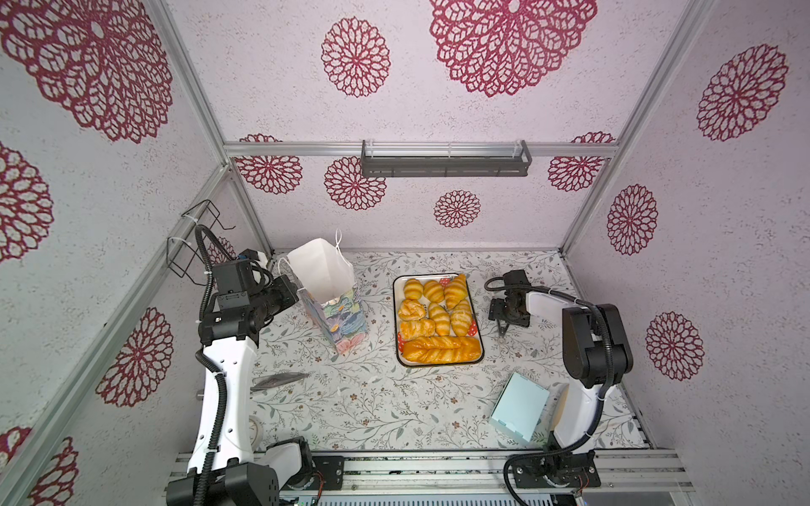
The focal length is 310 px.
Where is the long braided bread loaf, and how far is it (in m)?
(424, 349), 0.926 m
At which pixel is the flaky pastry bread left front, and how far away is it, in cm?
(411, 328), 96.8 cm
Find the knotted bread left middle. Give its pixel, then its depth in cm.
(409, 309), 101.3 cm
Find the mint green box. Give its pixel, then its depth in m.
(520, 400), 0.838 m
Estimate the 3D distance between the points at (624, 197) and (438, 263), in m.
0.626
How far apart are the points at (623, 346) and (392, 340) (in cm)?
62.0
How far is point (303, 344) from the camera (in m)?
0.985
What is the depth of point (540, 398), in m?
0.840
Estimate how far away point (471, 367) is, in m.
0.935
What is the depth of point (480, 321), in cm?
103.8
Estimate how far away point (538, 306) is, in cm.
71.9
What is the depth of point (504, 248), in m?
1.270
